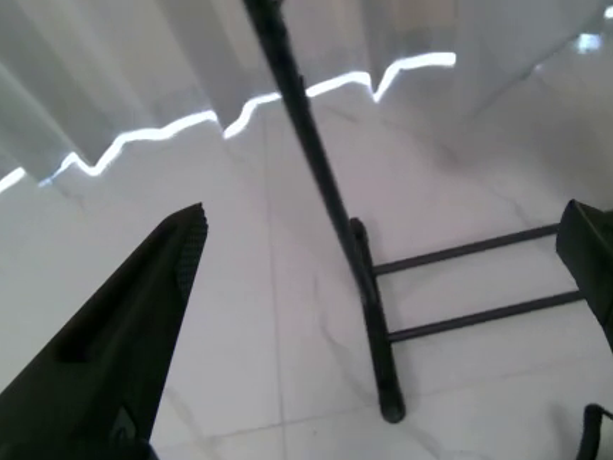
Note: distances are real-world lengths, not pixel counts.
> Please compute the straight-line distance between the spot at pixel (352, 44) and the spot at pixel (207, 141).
0.469 meters
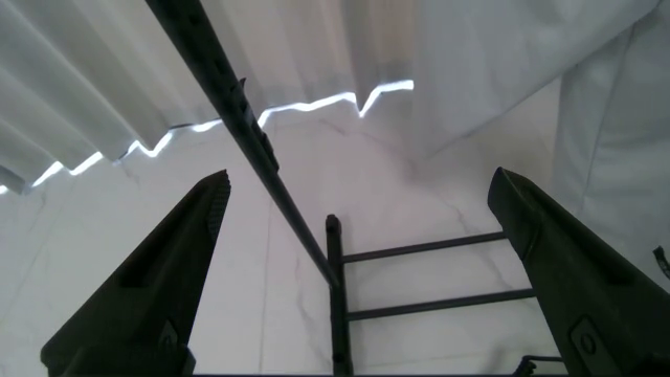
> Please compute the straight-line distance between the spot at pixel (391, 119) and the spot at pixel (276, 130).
0.403 meters
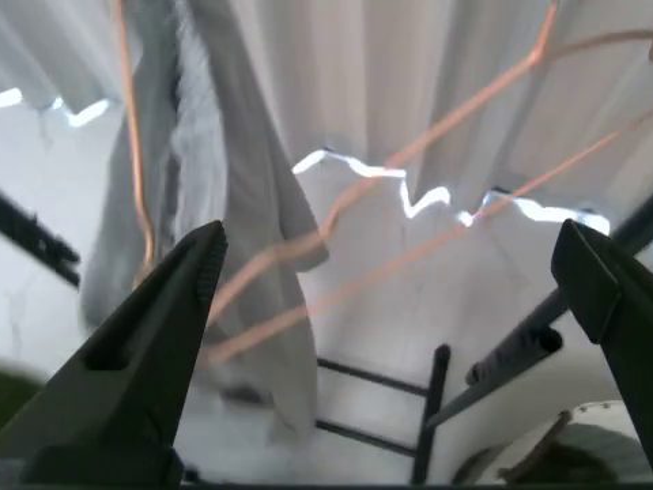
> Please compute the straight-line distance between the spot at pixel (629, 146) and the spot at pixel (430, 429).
0.848 meters
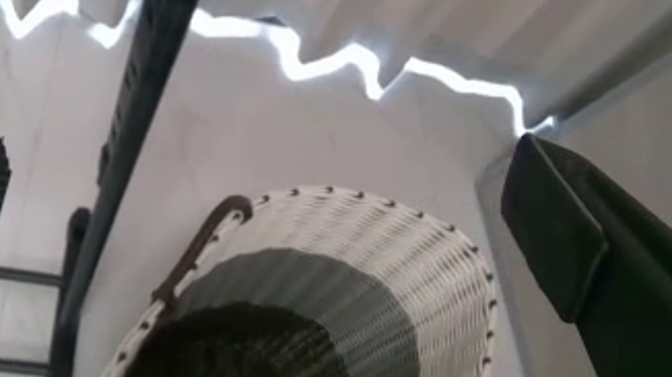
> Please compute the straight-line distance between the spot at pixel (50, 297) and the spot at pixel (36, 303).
0.025 meters
